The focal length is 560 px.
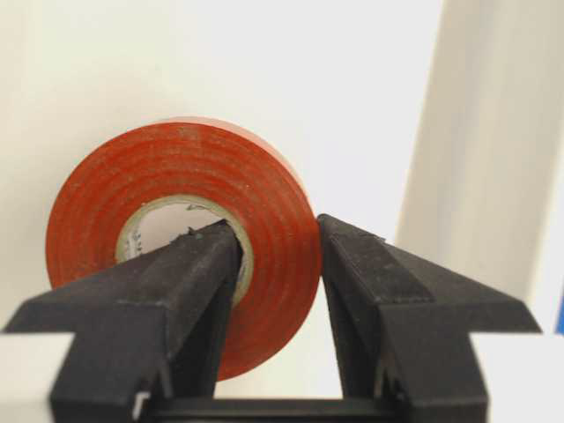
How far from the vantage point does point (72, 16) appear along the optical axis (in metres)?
0.199

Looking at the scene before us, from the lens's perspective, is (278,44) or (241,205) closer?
(241,205)

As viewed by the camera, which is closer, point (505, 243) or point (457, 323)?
point (457, 323)

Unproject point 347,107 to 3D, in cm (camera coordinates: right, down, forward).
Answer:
(2.7, -3.5, 19.7)

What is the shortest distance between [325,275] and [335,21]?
96mm

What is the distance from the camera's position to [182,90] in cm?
19.9

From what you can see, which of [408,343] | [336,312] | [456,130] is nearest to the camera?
[408,343]

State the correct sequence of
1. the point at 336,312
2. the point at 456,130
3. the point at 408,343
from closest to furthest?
the point at 408,343 → the point at 336,312 → the point at 456,130

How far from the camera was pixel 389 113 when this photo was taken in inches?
7.74

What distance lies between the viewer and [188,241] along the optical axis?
133 millimetres

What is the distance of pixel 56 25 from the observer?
19.9 centimetres

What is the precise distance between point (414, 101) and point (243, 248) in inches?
3.54

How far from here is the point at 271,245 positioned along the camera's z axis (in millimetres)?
145

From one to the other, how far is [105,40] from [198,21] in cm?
3.4

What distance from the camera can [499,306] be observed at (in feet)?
0.289

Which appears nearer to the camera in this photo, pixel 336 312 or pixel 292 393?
pixel 336 312

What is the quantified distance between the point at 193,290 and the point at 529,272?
97mm

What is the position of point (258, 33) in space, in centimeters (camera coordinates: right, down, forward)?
(-0.5, -6.1, 19.8)

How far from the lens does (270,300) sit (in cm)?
14.8

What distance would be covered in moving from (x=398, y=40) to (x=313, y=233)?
0.089m

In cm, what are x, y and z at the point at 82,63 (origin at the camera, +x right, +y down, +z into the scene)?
(-6.8, -5.2, 20.0)

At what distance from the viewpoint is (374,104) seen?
19.7 cm

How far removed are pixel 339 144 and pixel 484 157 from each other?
0.048 m
